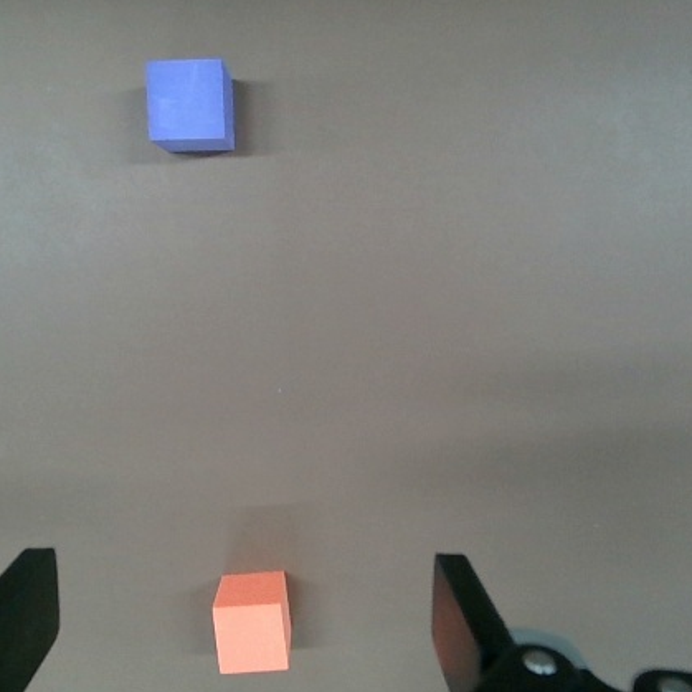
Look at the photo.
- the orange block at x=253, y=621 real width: 6.8 cm
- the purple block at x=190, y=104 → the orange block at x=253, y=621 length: 43.4 cm
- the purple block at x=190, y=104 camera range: 49.2 cm
